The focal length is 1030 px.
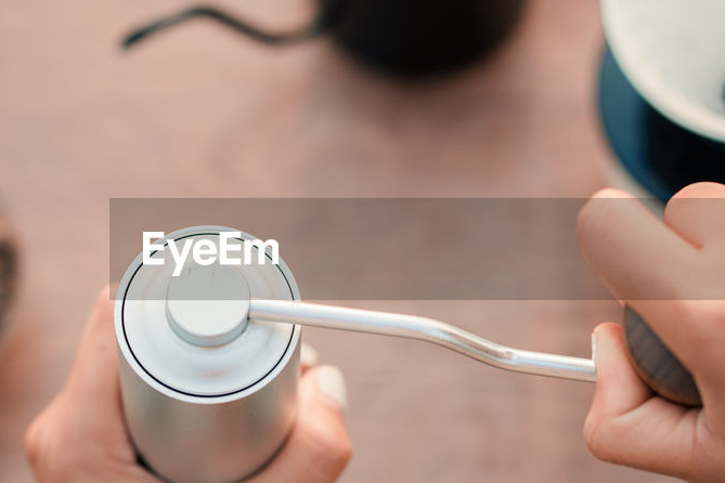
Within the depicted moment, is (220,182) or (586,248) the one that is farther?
(220,182)

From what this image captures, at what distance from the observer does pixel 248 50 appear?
0.64m

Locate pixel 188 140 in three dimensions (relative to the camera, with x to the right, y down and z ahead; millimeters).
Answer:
(-107, -62, 622)

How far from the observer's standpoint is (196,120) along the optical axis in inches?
24.6

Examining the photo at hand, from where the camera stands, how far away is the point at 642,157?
53 centimetres

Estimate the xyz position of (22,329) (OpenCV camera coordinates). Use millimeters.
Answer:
(-200, 52, 595)

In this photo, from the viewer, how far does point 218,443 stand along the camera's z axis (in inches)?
15.1

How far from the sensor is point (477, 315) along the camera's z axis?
1.98 ft

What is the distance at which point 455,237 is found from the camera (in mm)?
614

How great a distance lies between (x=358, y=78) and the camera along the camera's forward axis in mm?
633

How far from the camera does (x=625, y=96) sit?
1.79 feet

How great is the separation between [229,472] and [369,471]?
0.18m

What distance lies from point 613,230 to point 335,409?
16 centimetres

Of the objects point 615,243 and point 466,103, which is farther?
point 466,103

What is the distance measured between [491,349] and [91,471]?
19 cm

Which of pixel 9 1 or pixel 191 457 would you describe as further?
pixel 9 1

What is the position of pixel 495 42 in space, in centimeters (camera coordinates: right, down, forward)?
(8, -12, 62)

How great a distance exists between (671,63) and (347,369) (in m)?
0.24

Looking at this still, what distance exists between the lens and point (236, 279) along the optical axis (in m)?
0.33

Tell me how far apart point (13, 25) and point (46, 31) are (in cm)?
2

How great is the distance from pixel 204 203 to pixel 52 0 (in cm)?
16
